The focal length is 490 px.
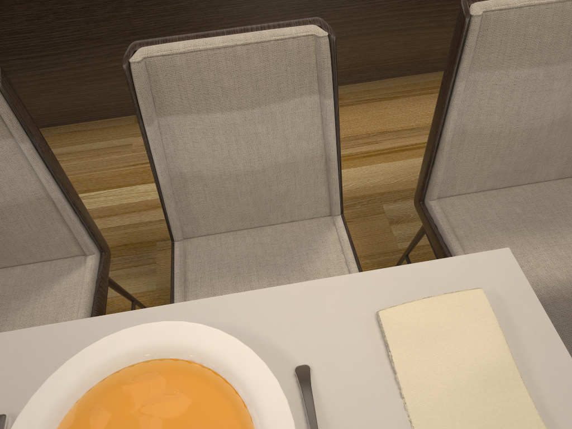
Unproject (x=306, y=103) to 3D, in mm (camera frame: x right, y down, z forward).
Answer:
(40, -172, 939)

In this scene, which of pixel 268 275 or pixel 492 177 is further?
pixel 492 177

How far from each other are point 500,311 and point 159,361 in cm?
44

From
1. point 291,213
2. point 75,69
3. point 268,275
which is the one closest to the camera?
point 268,275

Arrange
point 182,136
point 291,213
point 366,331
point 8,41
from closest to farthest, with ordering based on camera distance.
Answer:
point 366,331 → point 182,136 → point 291,213 → point 8,41

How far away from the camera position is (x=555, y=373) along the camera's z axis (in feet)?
1.92

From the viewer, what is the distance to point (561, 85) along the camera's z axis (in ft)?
3.25

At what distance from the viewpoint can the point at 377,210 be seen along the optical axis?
1741mm

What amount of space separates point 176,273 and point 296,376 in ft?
1.70

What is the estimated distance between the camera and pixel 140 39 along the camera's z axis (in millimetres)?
1919

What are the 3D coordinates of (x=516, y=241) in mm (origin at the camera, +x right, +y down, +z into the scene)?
(494, 101, 1059)

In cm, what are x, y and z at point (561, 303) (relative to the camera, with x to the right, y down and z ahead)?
(53, 21, 95)

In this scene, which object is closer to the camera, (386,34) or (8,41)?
(8,41)

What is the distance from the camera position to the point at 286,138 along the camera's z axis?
0.98 meters

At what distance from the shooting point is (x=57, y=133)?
2.12 metres

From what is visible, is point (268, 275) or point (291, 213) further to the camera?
point (291, 213)

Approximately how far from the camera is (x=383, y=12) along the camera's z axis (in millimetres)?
1998

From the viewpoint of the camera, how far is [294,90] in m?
0.91

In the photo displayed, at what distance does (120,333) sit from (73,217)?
19.4 inches

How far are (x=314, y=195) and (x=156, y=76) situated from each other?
0.43 metres

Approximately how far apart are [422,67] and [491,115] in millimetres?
1295

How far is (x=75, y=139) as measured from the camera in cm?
209

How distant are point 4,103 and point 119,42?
1174 mm
